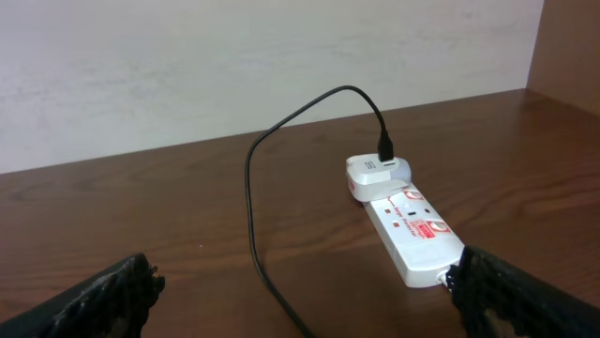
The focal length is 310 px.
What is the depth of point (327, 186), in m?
0.416
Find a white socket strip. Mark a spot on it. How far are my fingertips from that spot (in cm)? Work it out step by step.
Where the fingertips would meet: at (296, 279), depth ~ 9.5 cm
White socket strip: at (424, 245), depth ~ 28.0 cm
Ahead = object depth - fingertip depth = 28.0 - 9.5 = 18.5 cm
Right of the fingertips ~ 11.7 cm
Down from the fingertips ~ 3.7 cm
Distance = sqrt(ahead**2 + right**2 + down**2) = sqrt(18.5**2 + 11.7**2 + 3.7**2) = 22.2 cm
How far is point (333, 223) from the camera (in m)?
0.352
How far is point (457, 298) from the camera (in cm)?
9.3
